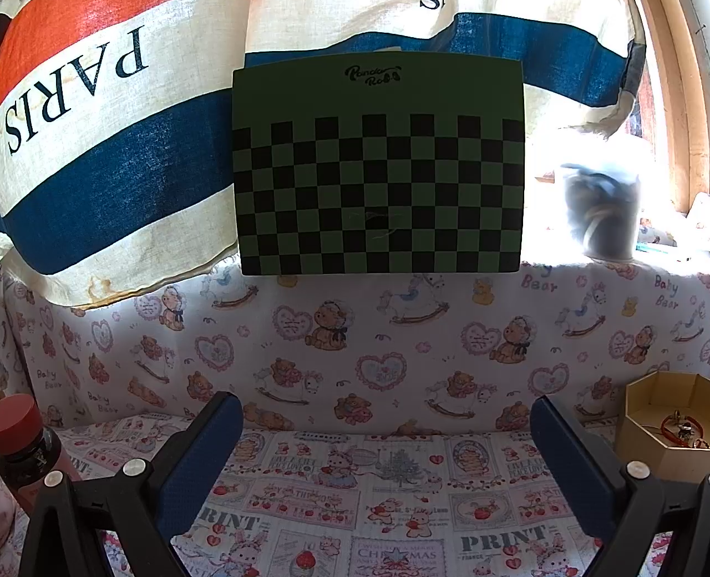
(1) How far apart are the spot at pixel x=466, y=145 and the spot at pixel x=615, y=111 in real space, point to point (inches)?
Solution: Close to 5.7in.
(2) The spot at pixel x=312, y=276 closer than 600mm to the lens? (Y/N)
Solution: Y
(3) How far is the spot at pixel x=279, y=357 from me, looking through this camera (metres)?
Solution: It's about 0.245m away.
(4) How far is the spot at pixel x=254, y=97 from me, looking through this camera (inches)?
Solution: Somewhere near 6.8in.
